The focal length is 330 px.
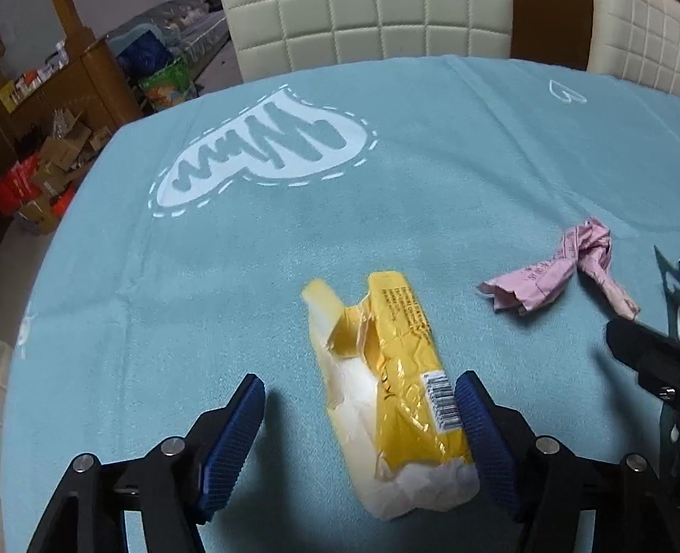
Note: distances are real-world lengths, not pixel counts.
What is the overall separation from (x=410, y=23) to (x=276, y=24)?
18.1 centimetres

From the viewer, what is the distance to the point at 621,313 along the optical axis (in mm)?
108

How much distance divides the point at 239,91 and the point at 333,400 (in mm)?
317

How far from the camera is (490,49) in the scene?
1.224ft

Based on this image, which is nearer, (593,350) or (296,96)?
(593,350)

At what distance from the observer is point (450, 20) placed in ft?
1.15

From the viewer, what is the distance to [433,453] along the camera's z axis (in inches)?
3.57

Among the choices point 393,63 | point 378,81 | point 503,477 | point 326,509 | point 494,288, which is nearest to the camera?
point 503,477

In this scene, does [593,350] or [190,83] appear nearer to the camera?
[593,350]

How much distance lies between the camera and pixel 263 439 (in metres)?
0.12

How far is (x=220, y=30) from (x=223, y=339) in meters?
4.17

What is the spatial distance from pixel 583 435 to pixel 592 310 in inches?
2.35

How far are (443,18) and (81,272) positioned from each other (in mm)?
507

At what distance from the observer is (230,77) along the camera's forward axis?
234.8 centimetres

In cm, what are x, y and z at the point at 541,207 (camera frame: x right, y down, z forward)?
(11.3, -4.1, 16.2)

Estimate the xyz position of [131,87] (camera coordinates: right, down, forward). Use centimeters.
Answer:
(-152.5, -139.4, 179.3)

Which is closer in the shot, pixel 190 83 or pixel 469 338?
pixel 469 338

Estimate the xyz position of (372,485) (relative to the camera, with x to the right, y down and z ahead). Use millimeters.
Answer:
(10, 70, 96)

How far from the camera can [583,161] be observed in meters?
0.18

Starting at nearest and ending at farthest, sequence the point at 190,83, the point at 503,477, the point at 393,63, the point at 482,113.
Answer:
the point at 503,477 < the point at 482,113 < the point at 393,63 < the point at 190,83

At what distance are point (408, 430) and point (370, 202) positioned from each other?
120 mm

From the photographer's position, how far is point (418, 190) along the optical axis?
17.8cm

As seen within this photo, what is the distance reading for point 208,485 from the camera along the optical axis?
6.2 cm
